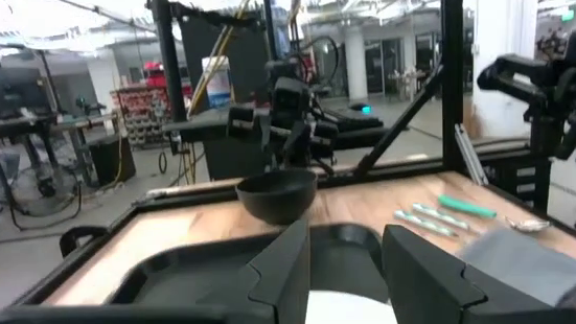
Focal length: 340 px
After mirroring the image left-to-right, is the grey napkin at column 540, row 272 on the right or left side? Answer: Left
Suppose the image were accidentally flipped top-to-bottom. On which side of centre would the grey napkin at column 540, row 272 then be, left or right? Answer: Right
